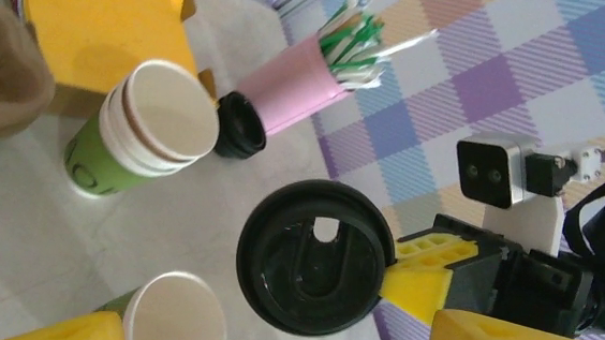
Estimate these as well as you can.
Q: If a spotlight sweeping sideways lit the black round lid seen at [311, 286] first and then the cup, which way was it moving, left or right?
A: left
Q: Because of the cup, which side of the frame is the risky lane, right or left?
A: left
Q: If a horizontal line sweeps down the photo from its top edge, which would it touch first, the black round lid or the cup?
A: the cup
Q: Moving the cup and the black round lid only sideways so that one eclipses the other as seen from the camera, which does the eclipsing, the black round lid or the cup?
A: the black round lid
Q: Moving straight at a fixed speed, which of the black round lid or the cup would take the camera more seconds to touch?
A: the cup
